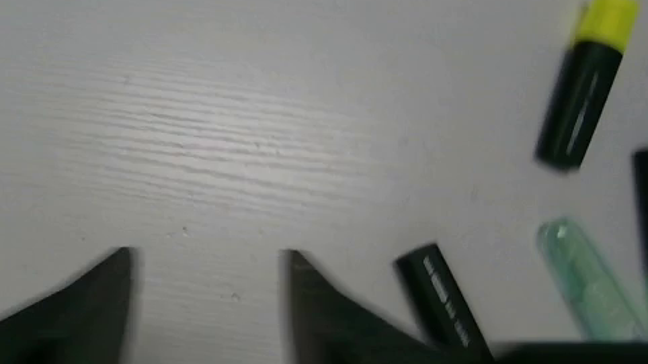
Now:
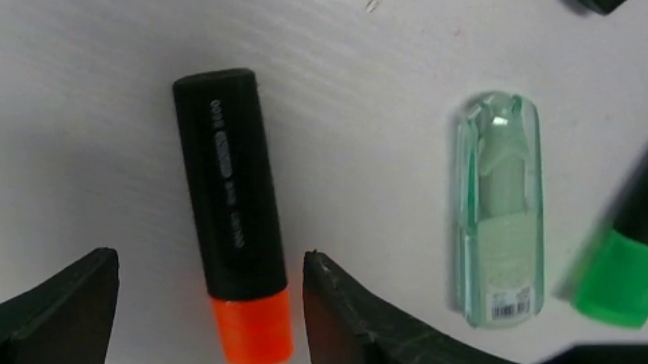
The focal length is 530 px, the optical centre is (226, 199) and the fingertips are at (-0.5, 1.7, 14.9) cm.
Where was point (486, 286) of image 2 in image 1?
[609, 331]
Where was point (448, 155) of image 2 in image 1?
[543, 262]
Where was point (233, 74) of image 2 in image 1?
[426, 244]
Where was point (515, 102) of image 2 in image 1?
[563, 221]
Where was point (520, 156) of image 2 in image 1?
[582, 247]
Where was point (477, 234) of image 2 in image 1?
[584, 299]
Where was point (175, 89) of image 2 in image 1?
[399, 261]
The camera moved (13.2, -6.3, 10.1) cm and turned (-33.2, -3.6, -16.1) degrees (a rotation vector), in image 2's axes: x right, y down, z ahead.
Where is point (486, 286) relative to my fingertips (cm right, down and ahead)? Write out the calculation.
In image 1: (609, 331)
Lens distortion: small
Without the rotation = (609, 331) rotated by (33.2, 3.6, 16.1) degrees = (639, 129)
Disparity in y = 129 - 286 = -157 px
Pixels from centre = 129 - 199 = -70 px
Depth = (focal length * move down - pixels from centre * move ahead) / disparity = (530 * (-6.3) - (-70) * 10.1) / (-157) = (-3339 - (-707)) / (-157) = -2632 / (-157) = 16.8 cm
Right of the camera = (x - centre x) * depth / focal length = (486 - 226) * 16.8 / 530 = 8.2 cm
Down from the camera = (y - centre y) * depth / focal length = (286 - 199) * 16.8 / 530 = 2.8 cm
Offset = (right, down, depth) - fingertips = (8.2, 2.8, 16.8) - (-0.5, 1.7, 14.9) = (8.7, 1.1, 1.9) cm
Between the fingers? no
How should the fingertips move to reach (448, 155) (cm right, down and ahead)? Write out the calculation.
In image 1: (543, 262)
Lens distortion: small
Without the rotation = (543, 262) rotated by (33.2, 3.6, 16.1) degrees = (622, 43)
Disparity in x = 622 - 448 = 174 px
Pixels from centre = 622 - 226 = 396 px
Depth = (focal length * move right - pixels from centre * move ahead) / disparity = (530 * 13.2 - 396 * 10.1) / 174 = (6996 - 3999.6) / 174 = 2996.4 / 174 = 17.2 cm
Right of the camera = (x - centre x) * depth / focal length = (448 - 226) * 17.2 / 530 = 7.2 cm
Down from the camera = (y - centre y) * depth / focal length = (155 - 199) * 17.2 / 530 = -1.4 cm
Offset = (right, down, depth) - fingertips = (7.2, -1.4, 17.2) - (-0.5, 1.7, 14.9) = (7.7, -3.1, 2.3) cm
Between the fingers? no
